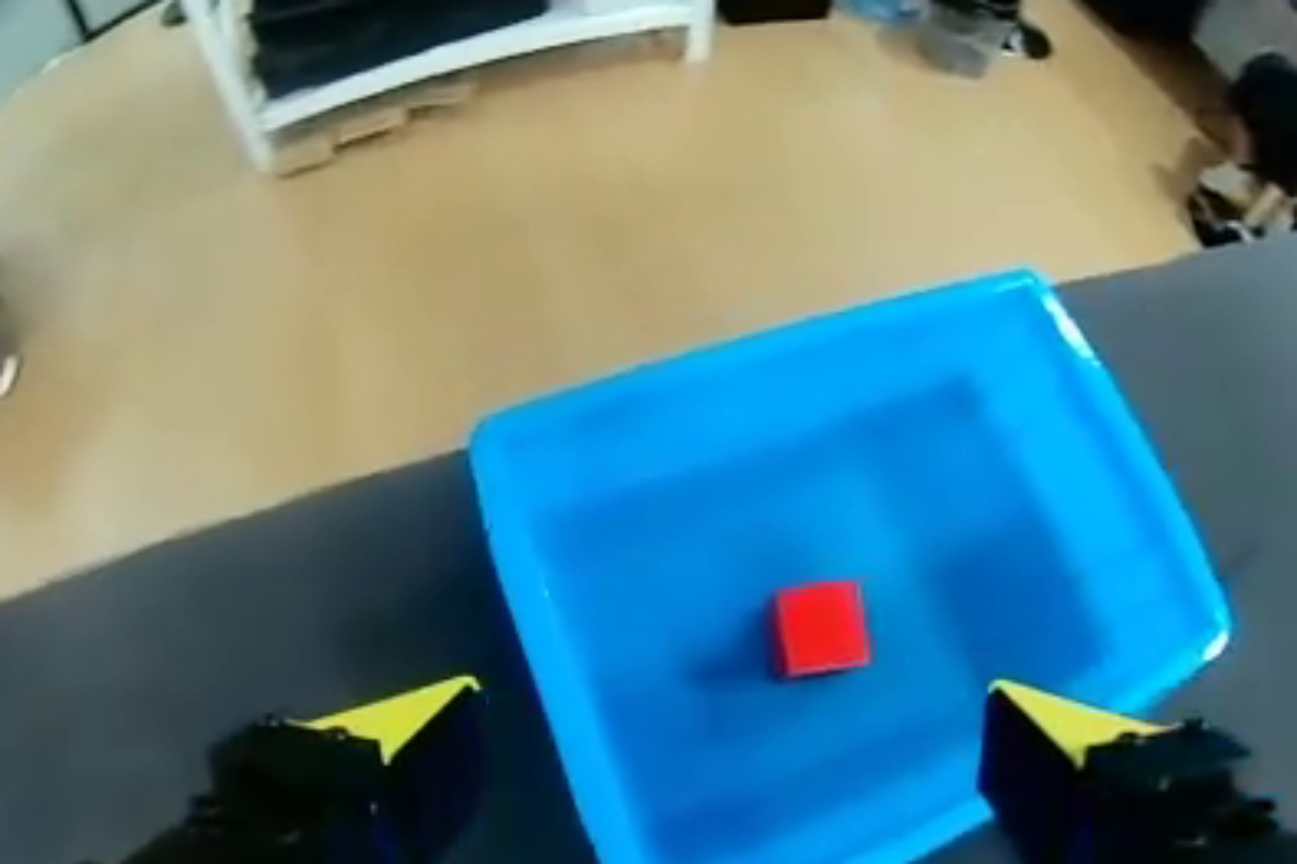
> The red cube seen at (822,632) less wide than 5 cm?
(A) No
(B) Yes
(B) Yes
> the blue plastic box seen at (530,625) vs the red cube seen at (822,632), which is further away
(A) the red cube
(B) the blue plastic box
(A) the red cube
